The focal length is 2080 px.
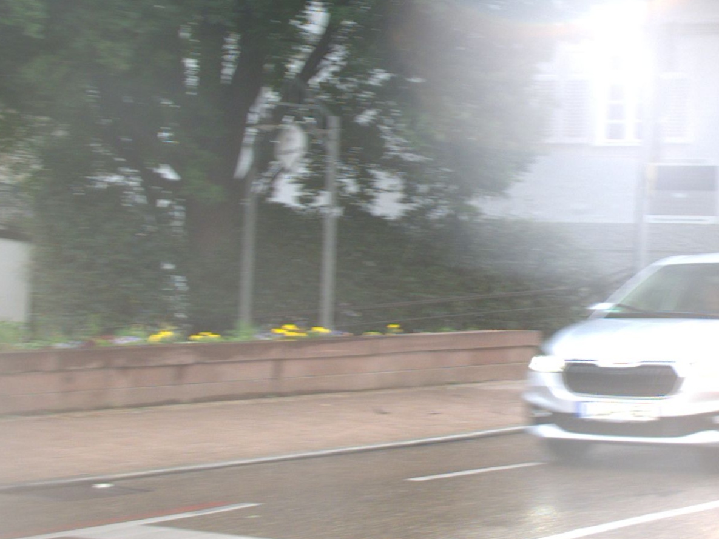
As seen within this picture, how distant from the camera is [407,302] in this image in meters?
24.0

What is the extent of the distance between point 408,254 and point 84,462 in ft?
35.9

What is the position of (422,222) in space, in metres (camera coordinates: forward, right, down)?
(24.48, 0.75, -0.56)

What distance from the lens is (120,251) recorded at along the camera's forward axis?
22.5m

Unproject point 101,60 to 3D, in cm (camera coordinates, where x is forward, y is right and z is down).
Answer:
(2098, -260, -209)

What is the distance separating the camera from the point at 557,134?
23855mm

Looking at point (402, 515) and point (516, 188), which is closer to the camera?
point (402, 515)

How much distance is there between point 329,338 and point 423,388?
1093mm

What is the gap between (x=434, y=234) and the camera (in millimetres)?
24361

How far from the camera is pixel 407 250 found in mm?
23870

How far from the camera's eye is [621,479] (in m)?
12.9

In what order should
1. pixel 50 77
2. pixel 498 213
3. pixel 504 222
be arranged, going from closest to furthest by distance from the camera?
pixel 50 77 < pixel 504 222 < pixel 498 213

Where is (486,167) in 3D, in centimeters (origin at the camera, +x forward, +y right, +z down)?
(2187, 133, -107)

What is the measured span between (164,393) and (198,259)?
6414mm

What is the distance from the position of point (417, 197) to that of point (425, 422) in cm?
1385

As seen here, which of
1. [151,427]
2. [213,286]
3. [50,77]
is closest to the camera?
[151,427]

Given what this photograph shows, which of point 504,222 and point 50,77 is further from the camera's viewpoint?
point 504,222

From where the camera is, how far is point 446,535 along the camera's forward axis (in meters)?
10.5

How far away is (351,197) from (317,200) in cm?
42

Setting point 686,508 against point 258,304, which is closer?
point 686,508

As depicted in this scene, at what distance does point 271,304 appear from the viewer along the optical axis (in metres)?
23.2

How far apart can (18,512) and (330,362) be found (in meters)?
7.04

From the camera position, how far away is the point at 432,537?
33.9ft
